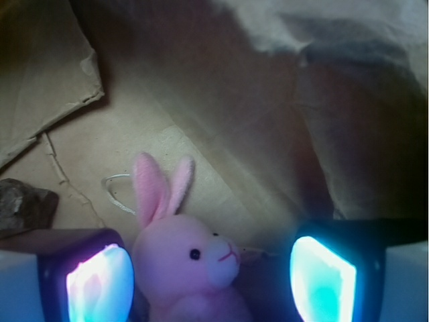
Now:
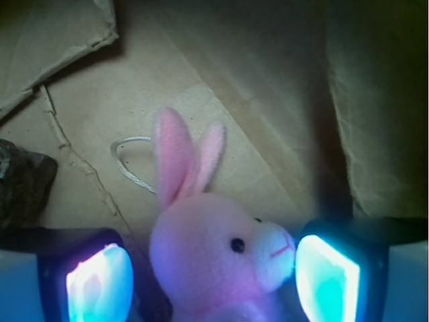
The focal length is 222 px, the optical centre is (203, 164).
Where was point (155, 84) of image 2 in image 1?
[136, 128]
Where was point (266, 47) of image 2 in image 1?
[223, 94]
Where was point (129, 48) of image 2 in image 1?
[113, 99]
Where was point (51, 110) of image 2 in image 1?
[52, 153]
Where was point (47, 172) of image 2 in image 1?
[51, 204]
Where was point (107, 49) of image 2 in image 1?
[96, 102]
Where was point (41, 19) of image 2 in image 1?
[39, 76]
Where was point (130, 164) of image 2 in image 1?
[118, 194]
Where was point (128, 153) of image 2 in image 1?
[116, 185]
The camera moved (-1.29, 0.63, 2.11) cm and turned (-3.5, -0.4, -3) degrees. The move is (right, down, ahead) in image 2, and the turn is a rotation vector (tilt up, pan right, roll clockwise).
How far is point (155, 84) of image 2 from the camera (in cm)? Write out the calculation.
Same point in image 1: (136, 128)
Lens distortion: small
With the camera's turn undone = (136, 128) rotated by (3.5, 0.4, 3) degrees = (139, 111)
Shift in y = 111 - 84 = 27 px
Pixels from centre = 111 - 164 = -53 px
Depth = (focal length * move down - pixels from centre * move ahead) / shift = (222 * 0.63 - (-53) * 2.11) / 27 = (139.86 - (-111.83)) / 27 = 251.69 / 27 = 9.3 cm
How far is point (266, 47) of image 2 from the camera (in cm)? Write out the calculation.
Same point in image 1: (223, 94)
Lens distortion: small
With the camera's turn undone = (223, 94) rotated by (3.5, 0.4, 3) degrees = (229, 80)
Shift in x = 229 - 266 = -37 px
Pixels from centre = 229 - 203 = 26 px
Depth = (focal length * move right - pixels from centre * move ahead) / shift = (222 * (-1.29) - 26 * 2.11) / (-37) = (-286.38 - 54.86) / (-37) = -341.24 / (-37) = 9.2 cm
